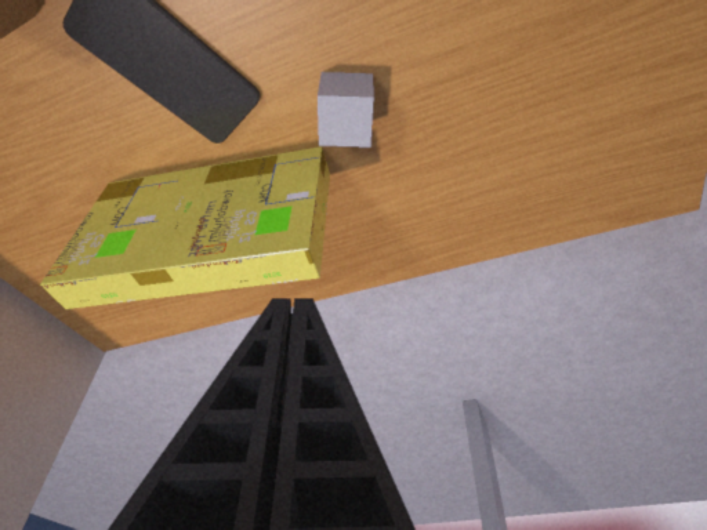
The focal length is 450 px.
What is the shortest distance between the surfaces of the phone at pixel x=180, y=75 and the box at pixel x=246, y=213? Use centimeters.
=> 2.4 centimetres
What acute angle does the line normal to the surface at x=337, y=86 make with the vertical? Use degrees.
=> 90 degrees
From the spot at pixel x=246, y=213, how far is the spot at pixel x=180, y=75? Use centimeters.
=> 12.6 centimetres
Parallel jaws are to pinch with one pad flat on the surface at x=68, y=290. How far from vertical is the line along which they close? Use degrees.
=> 0 degrees
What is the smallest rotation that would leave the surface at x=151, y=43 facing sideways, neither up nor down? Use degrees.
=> 90 degrees
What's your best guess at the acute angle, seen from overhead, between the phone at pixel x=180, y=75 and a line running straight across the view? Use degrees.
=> 45 degrees
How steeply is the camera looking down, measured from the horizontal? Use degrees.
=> 44 degrees
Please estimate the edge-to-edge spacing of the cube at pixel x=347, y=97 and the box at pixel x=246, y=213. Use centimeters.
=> 2.7 centimetres
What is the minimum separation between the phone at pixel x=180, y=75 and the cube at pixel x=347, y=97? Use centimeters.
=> 5.3 centimetres
